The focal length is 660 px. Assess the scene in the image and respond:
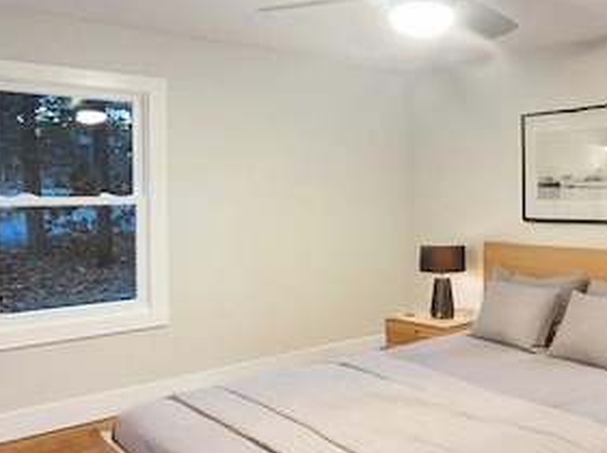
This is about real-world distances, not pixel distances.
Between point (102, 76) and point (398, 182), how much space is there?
2.50m

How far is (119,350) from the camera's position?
4510 mm

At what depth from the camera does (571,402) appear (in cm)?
276

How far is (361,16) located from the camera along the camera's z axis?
3.97 meters

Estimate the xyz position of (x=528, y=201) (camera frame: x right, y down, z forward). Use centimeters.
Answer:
(163, -17, 465)

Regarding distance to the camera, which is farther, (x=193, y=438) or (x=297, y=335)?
(x=297, y=335)

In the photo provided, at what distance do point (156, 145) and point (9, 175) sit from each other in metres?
0.88

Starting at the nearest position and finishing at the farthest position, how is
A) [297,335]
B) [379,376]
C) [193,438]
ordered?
[193,438]
[379,376]
[297,335]

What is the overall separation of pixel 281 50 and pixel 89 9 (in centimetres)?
140

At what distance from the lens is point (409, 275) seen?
5.86 meters

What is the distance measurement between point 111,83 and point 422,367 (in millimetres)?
2614

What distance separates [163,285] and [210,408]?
1897 mm

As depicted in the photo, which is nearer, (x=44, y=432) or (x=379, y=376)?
(x=379, y=376)

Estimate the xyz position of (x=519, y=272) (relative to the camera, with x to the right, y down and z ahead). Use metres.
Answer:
(1.56, 0.34, 4.61)

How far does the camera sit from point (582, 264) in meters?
4.17

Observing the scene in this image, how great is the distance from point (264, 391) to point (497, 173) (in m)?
2.74

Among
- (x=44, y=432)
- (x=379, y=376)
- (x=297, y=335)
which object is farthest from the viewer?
(x=297, y=335)

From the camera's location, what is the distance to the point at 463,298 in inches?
205

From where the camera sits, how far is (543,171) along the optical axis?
4543 mm

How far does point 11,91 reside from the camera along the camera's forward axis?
4290 mm

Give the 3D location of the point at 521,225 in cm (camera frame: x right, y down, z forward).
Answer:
(161, 0, 472)

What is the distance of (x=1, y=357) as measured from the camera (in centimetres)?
411
